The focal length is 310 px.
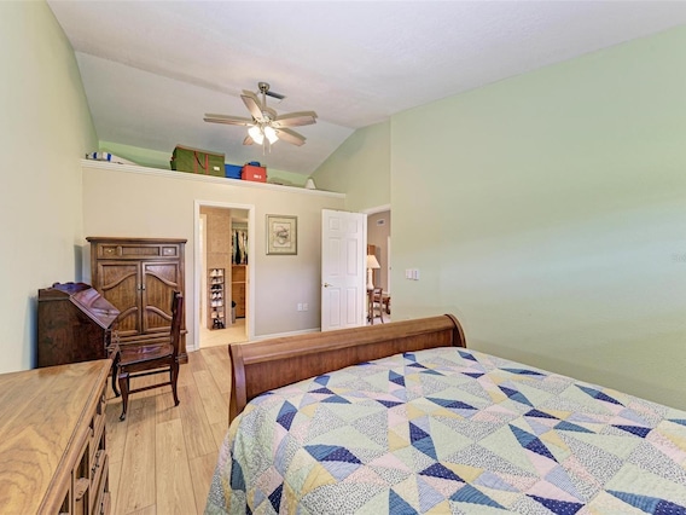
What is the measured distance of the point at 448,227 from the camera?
3.14 metres

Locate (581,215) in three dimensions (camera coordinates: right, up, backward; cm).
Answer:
(171, 30, -234)

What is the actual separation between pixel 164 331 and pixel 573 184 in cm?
389

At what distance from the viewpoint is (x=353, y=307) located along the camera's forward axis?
15.5ft

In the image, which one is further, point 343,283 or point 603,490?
point 343,283

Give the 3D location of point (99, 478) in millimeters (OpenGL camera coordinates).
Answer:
(-892, -806, -1101)

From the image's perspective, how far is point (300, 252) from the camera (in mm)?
4898

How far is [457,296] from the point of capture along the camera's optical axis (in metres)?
3.07

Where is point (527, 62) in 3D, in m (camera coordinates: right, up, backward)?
(1.40, 1.49, -2.46)

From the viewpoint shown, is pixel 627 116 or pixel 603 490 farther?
pixel 627 116

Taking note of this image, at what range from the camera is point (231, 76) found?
9.47 feet

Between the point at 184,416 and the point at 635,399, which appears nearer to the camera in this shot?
the point at 635,399

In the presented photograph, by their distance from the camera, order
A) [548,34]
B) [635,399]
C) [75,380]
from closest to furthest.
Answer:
[75,380] → [635,399] → [548,34]

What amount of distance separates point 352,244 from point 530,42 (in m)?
3.02

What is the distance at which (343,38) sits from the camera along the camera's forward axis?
2220mm

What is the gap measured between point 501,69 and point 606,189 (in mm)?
1219

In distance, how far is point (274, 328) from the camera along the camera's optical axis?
15.3 ft

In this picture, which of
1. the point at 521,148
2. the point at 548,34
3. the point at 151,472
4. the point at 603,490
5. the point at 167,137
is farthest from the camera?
the point at 167,137

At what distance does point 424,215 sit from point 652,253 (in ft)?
5.69

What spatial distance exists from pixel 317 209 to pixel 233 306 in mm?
2501

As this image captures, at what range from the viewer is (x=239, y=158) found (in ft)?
16.0

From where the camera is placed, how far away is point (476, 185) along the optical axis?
9.57 feet

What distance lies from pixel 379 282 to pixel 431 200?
200 inches
